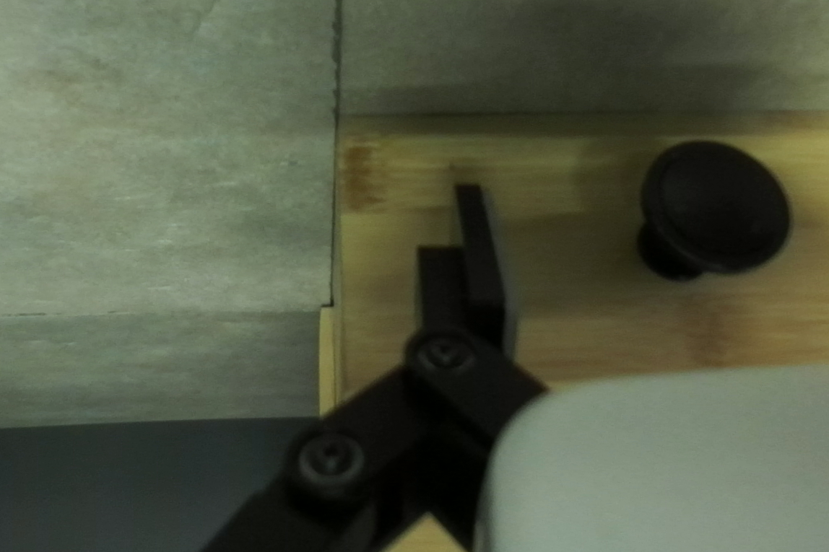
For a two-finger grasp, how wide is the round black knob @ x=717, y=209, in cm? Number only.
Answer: 3.1
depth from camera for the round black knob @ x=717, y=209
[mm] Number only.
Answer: 159
